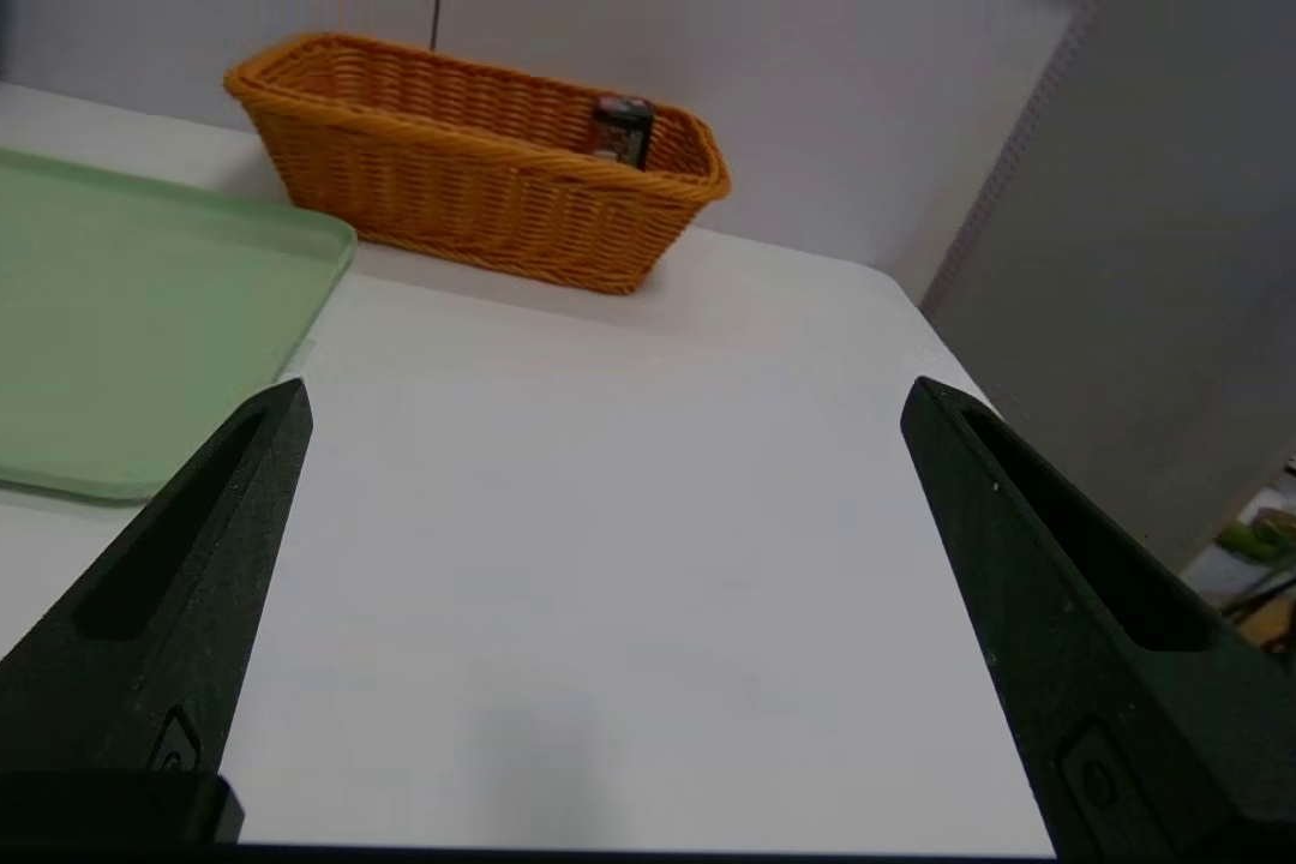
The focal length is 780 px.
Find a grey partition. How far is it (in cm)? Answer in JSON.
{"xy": [1141, 239], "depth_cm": 67.9}
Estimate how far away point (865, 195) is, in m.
0.624
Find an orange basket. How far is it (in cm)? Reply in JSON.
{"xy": [484, 180], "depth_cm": 44.0}
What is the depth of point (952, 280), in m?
0.728
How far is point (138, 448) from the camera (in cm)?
29.5
